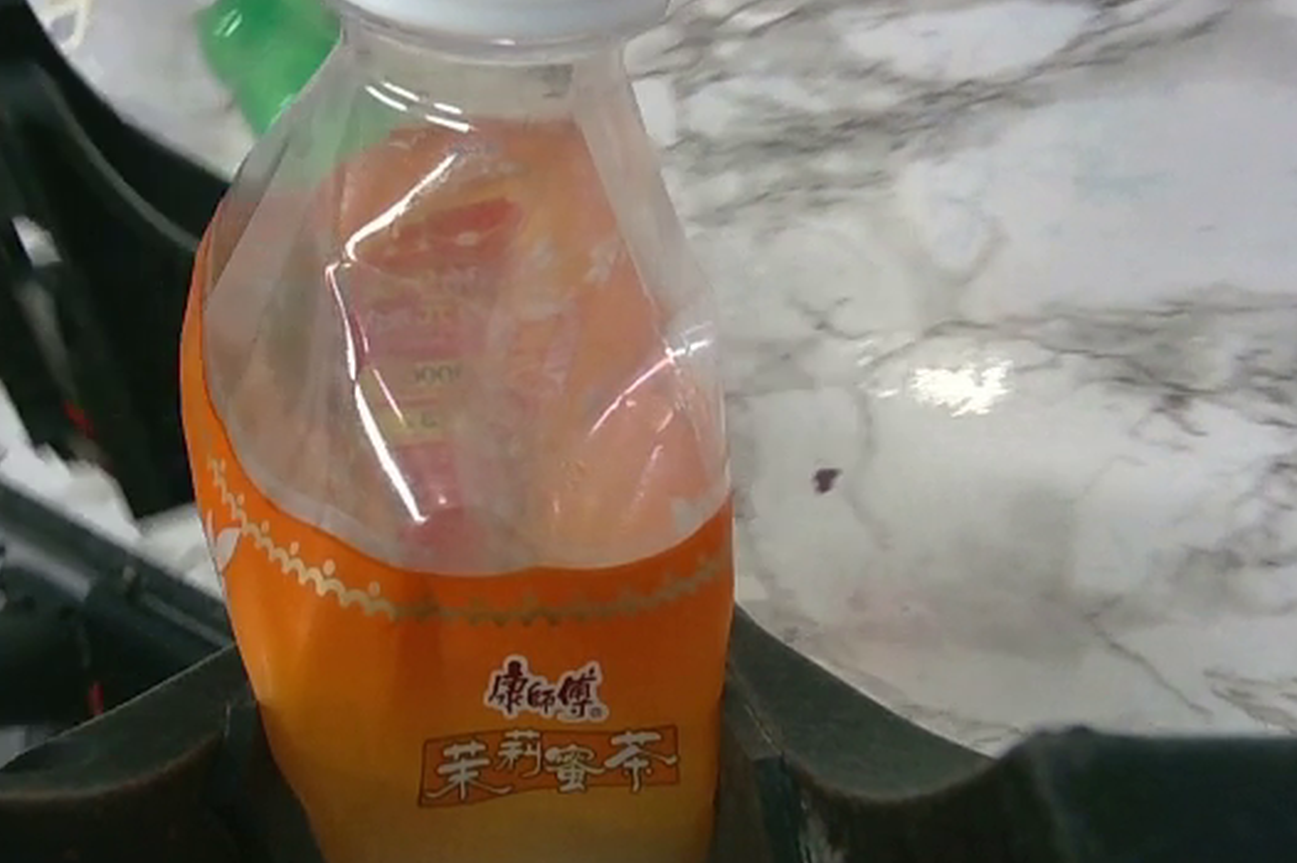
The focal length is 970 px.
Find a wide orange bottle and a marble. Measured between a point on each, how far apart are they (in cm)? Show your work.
Wide orange bottle: at (454, 395), depth ≈ 8.9 cm
Marble: at (997, 107), depth ≈ 30.7 cm
Gap in the image plane ≈ 18.1 cm
Depth gap = 30.7 − 8.9 = 21.8 cm
Distance = √(gap in the image plane² + depth gap²) = √(18.1² + 21.8²) = 28.3 cm
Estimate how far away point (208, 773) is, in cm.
7.3
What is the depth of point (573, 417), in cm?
9.2
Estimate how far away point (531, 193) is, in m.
0.095
